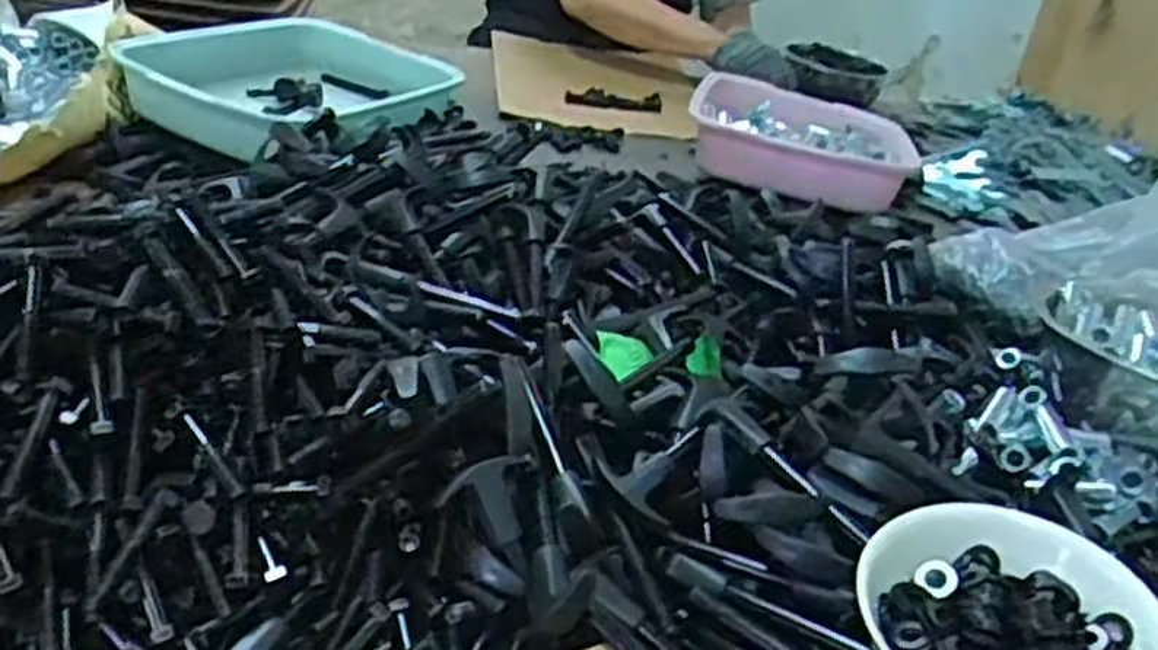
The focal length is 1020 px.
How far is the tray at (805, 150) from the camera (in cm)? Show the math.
Edges: (689, 101), (922, 168)
Physical size: about 26.5 cm
Size in the image = sqrt((922 - 689)^2 + (168 - 101)^2) = 242 px
Distance from the camera = focal length * physical size / size in the image = 1020 * 26.5 / 242 = 111.7 cm
